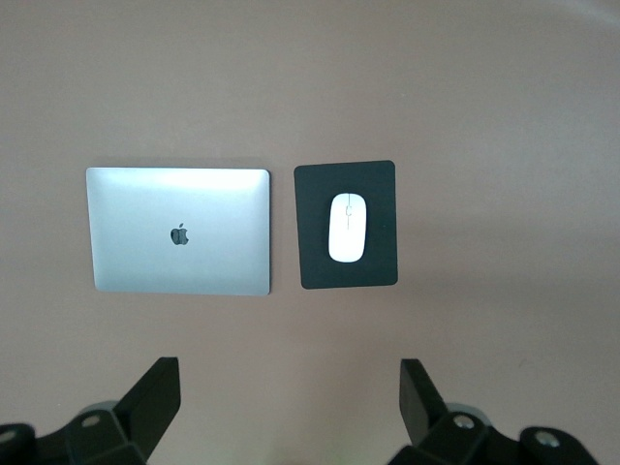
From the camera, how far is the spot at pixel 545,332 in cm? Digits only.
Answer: 65
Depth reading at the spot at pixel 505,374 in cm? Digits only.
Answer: 66
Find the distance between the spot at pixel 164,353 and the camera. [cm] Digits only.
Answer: 67
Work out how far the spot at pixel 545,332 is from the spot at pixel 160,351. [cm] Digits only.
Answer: 68
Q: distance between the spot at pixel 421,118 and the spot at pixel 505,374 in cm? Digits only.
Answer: 47
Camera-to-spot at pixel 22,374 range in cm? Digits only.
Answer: 68
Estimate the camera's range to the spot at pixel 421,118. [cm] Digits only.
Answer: 60
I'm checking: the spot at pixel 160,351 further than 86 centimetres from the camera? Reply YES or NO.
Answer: NO
